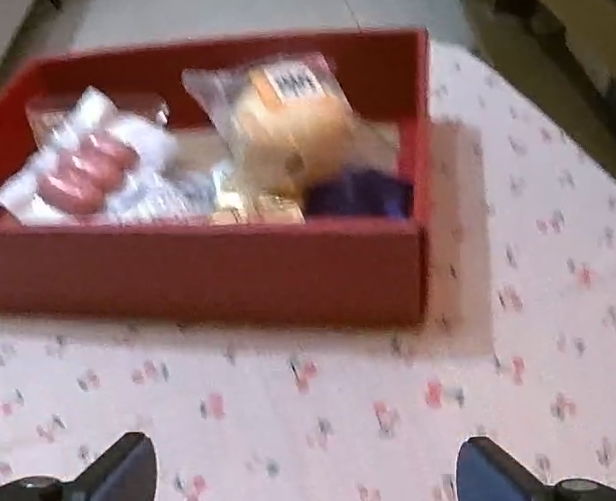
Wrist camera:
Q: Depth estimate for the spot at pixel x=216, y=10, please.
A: Depth: 137.9 centimetres.
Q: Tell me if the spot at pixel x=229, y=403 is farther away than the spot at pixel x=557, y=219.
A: Nope.
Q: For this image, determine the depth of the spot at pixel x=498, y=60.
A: Around 81.6 centimetres.
